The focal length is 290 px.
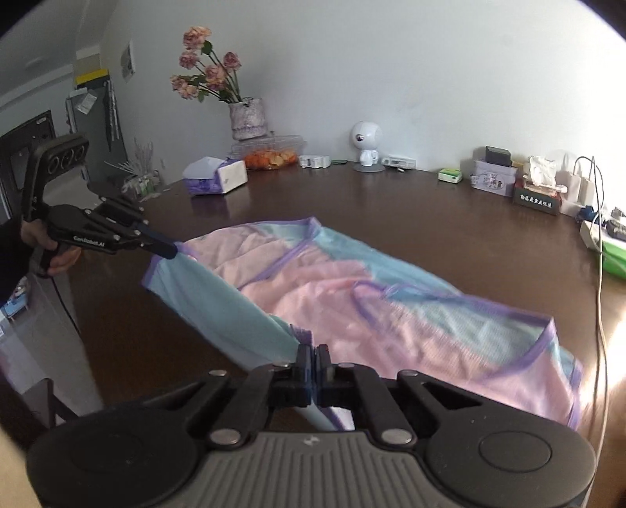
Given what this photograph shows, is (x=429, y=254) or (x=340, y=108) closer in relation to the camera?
(x=429, y=254)

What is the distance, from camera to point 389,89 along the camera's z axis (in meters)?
0.652

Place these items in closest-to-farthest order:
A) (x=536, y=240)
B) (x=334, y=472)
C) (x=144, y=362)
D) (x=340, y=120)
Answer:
(x=334, y=472)
(x=144, y=362)
(x=536, y=240)
(x=340, y=120)

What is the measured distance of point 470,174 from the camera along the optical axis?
0.650m

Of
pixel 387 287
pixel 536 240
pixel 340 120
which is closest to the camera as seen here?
pixel 387 287

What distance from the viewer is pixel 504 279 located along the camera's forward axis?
0.306m

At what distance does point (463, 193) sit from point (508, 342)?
44.0 centimetres

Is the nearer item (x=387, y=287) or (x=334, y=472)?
(x=334, y=472)

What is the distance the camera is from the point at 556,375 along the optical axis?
187 millimetres

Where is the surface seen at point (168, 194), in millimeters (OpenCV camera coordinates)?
(-470, -271, 810)

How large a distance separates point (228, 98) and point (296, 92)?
25.6 centimetres

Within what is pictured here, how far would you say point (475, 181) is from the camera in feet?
1.903

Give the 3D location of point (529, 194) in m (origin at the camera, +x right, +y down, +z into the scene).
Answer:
(0.448, -0.179, 0.474)

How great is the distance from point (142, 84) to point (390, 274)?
7.070ft

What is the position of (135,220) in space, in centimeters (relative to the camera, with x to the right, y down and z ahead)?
(-20.3, -6.6, 27.7)

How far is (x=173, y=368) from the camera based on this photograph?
24.9cm

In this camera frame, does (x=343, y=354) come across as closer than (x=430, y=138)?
Yes

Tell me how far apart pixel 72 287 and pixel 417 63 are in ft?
3.054

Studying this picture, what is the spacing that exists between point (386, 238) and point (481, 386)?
266mm

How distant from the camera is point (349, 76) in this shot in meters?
0.694

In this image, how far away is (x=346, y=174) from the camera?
71.8 centimetres

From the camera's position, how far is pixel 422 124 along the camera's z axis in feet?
2.162

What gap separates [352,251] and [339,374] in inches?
11.63
